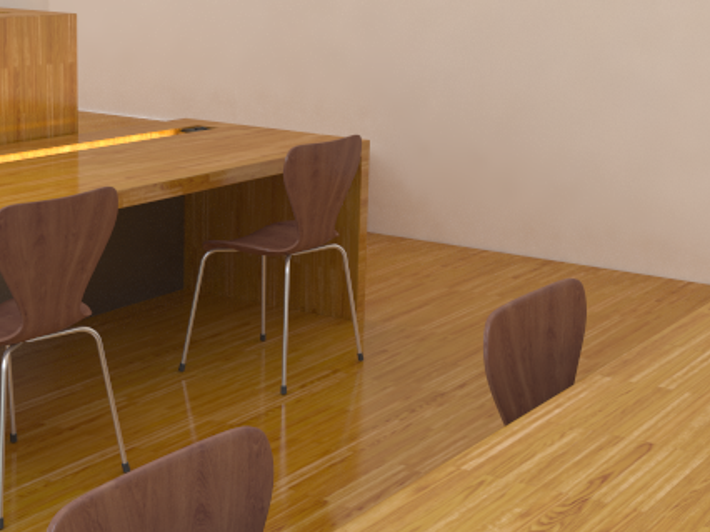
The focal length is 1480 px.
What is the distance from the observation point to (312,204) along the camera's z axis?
13.6ft

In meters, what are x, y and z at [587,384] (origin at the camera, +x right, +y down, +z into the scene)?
(0.36, 0.18, 2.29)

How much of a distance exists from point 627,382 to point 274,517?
1218 millimetres

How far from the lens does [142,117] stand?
6934 mm

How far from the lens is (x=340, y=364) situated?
4.44m

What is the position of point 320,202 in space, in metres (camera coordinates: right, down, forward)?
(-0.10, -0.18, 4.19)

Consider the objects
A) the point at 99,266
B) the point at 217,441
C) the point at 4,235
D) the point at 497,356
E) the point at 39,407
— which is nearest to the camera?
the point at 217,441

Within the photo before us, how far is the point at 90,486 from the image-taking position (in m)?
3.45

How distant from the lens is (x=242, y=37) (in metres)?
6.55

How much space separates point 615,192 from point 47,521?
3126mm

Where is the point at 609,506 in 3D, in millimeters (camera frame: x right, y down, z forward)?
(311, 294, 1804)

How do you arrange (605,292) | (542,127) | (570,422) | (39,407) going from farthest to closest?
(542,127) > (605,292) > (39,407) > (570,422)

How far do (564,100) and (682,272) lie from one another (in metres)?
0.82

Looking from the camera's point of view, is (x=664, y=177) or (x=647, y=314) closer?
(x=647, y=314)

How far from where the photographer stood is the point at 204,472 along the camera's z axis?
172 cm

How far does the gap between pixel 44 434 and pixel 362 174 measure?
1503 mm

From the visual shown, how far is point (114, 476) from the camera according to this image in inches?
138

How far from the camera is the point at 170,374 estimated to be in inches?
169

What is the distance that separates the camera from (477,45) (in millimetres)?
5944

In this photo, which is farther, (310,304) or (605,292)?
(605,292)

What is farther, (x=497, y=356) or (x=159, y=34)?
(x=159, y=34)

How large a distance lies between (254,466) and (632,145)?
4.12 metres

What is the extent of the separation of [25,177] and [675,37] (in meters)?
2.67
